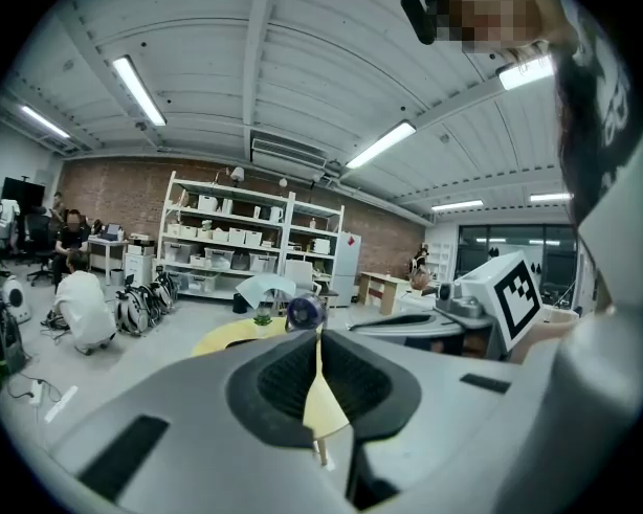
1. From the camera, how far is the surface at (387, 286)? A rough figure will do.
It's 10 ft away.
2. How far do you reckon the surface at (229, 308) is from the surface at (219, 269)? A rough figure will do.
About 2 ft, straight-line.
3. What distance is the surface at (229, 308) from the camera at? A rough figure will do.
Roughly 7 ft.
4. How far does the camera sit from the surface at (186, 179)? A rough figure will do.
That's 7 ft.
